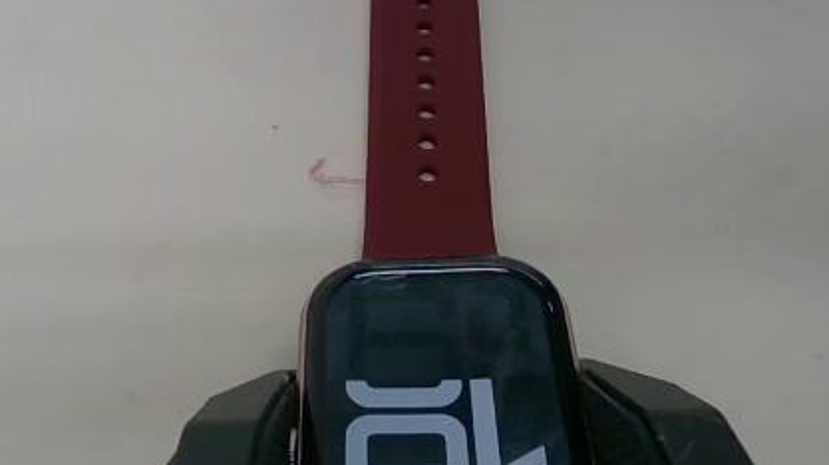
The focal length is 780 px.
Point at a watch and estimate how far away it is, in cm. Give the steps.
Pixel: (440, 416)
Endpoints: (305, 333), (571, 333)
Span in the image = 571 - 305 = 266 px
Actual span ~ 3.3 cm
Distance from the camera = focal length * actual span / span in the image = 780 * 3.3 / 266 = 9.7 cm
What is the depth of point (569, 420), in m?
0.090
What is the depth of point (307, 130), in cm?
12.9
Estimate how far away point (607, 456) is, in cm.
8.5
